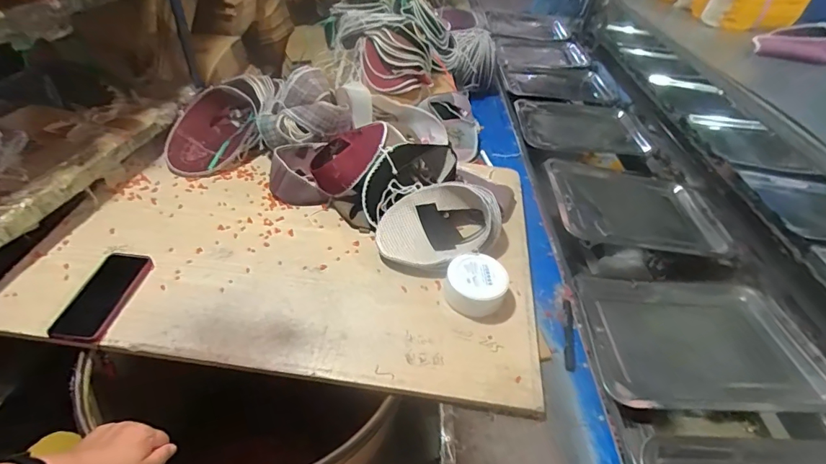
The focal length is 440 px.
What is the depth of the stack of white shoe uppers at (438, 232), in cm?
80.4
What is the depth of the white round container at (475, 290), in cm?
73.6
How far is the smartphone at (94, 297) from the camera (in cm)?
69.1
